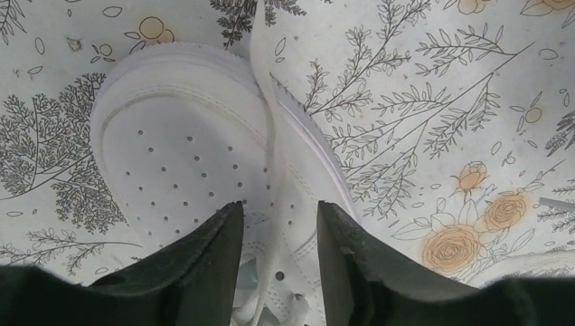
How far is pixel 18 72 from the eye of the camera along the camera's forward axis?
18.1 cm

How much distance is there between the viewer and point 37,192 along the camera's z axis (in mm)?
212

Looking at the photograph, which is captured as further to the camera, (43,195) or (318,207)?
(43,195)

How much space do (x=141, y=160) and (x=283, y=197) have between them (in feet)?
0.189

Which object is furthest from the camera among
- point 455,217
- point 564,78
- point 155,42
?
point 455,217

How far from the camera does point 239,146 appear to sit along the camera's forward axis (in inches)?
6.00

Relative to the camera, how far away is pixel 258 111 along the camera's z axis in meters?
0.159

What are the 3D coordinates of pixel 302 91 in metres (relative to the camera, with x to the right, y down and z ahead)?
(0.007, -0.037, 0.198)

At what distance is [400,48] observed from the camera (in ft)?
0.631

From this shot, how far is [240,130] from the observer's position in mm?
153

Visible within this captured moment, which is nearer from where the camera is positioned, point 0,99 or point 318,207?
point 318,207

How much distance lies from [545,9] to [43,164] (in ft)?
0.878

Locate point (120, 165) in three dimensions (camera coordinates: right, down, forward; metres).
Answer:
(-0.065, 0.001, 0.149)

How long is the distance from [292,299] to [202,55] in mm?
108

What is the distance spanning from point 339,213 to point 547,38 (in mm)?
157

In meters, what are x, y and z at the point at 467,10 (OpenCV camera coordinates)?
(0.087, -0.073, 0.187)

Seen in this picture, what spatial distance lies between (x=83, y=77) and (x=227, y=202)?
10.0cm

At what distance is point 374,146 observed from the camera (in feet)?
0.711

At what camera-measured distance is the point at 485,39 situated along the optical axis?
0.194m

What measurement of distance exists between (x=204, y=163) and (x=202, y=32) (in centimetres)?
6.9

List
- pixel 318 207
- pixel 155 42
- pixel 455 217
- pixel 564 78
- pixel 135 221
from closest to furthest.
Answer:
pixel 318 207, pixel 135 221, pixel 155 42, pixel 564 78, pixel 455 217

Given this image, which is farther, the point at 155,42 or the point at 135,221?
the point at 155,42

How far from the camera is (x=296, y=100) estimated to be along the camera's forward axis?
0.196 meters
